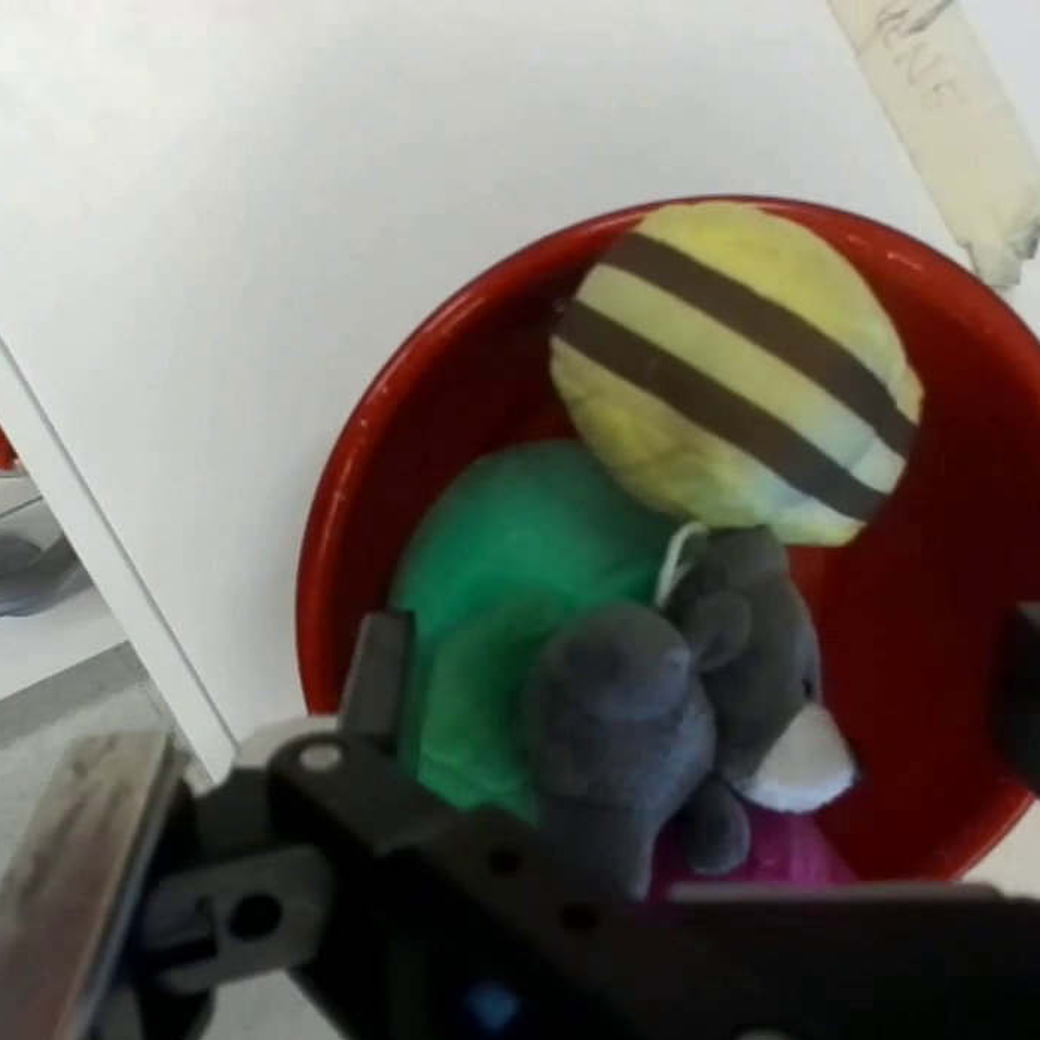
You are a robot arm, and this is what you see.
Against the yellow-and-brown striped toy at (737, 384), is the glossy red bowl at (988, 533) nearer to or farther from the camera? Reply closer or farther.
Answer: farther
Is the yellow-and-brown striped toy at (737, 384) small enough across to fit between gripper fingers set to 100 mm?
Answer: yes
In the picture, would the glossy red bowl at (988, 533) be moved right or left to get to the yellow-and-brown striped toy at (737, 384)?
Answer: left
